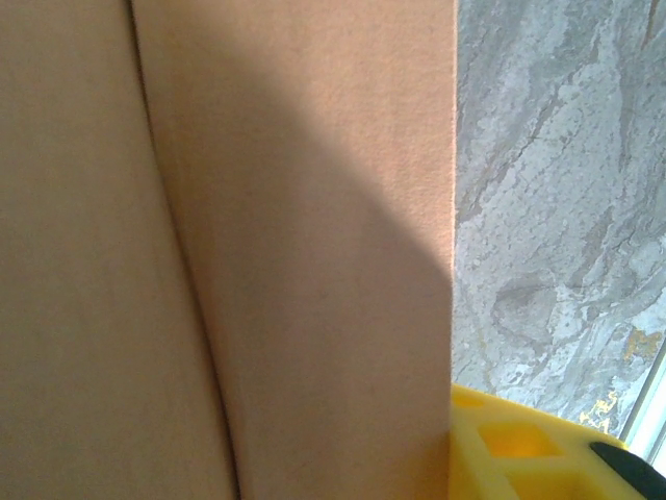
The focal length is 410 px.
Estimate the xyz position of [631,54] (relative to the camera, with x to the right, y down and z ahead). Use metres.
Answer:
(0.110, -0.074, 0.152)

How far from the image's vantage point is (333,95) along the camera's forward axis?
0.155 feet

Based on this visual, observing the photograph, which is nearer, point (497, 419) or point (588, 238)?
point (497, 419)

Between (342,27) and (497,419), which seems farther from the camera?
(497,419)

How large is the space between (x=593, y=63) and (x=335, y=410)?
0.164 m

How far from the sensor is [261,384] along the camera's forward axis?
0.056 m

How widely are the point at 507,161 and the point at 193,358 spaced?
0.478ft

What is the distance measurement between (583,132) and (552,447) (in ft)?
0.455

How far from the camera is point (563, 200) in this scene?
0.166m

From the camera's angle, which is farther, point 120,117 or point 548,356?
point 548,356

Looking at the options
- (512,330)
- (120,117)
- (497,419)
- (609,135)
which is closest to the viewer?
(120,117)

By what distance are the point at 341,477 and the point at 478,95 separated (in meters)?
0.140

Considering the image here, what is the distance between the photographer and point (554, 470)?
0.057 metres

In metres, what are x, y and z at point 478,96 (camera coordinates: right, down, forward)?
(0.053, -0.058, 0.153)

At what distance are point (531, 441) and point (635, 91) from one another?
0.153 m

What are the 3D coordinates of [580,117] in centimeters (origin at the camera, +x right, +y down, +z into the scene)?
(9.4, -5.2, 15.7)

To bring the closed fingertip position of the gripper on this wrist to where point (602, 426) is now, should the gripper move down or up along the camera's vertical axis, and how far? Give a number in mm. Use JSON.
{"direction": "down", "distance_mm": 51}

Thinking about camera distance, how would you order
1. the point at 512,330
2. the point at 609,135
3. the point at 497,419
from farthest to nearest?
1. the point at 512,330
2. the point at 609,135
3. the point at 497,419

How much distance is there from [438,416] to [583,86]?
0.488 feet

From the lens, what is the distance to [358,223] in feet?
0.170

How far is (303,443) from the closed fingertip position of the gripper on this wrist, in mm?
35

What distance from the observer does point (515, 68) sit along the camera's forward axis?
151 millimetres

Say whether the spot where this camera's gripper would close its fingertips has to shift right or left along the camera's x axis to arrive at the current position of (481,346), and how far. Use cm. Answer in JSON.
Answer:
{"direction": "right", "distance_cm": 6.2}

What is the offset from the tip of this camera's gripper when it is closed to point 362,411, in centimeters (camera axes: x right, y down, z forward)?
(0.2, -1.2, -3.4)

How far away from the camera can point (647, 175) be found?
6.50 inches

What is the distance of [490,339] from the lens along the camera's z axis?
0.180 metres

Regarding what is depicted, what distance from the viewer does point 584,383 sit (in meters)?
0.190
